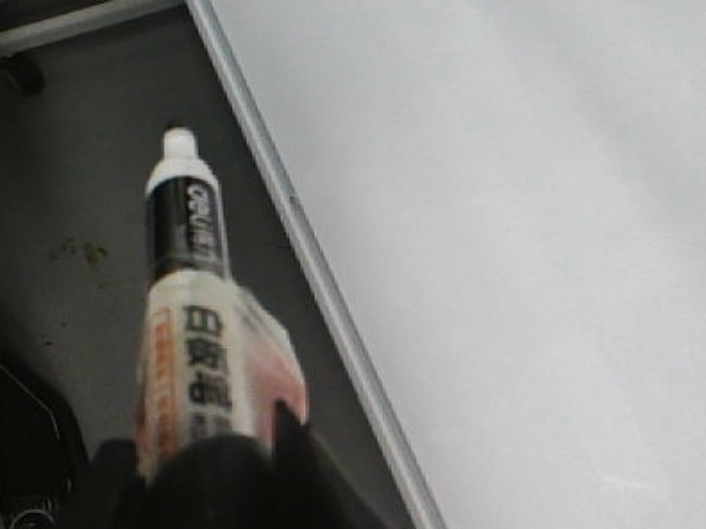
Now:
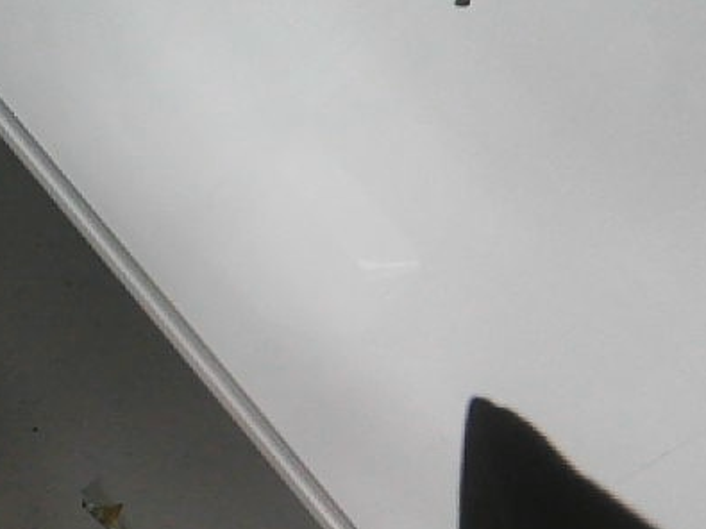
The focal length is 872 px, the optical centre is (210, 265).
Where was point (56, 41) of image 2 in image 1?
[391, 197]
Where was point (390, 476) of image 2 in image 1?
out of view
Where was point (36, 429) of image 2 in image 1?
hidden
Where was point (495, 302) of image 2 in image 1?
out of view
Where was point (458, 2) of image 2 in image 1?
out of view
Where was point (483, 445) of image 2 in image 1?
on the gripper
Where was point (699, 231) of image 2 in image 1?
out of view
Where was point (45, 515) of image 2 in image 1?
out of view
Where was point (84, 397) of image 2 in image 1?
hidden
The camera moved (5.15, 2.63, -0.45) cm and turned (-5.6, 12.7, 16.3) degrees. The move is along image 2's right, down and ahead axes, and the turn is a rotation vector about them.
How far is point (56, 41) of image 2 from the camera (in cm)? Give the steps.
Match in image 1: (391, 197)
Lens distortion: small
Corrected for the turn = (391, 197) rotated by (5.6, -12.7, -16.3) degrees = (161, 92)
Disparity in x = 161 - 56 = 105 px
Pixels from centre = 161 - 210 = -49 px
Depth = (focal length * move right - pixels from centre * move ahead) / disparity = (872 * 5.15 - (-49) * (-0.45)) / 105 = (4490.8 - 22.05) / 105 = 4468.75 / 105 = 42.6 cm
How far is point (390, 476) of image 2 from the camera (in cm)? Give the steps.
Match in image 1: out of view, so can't triangulate
Depth by eye ≈ 40.1 cm
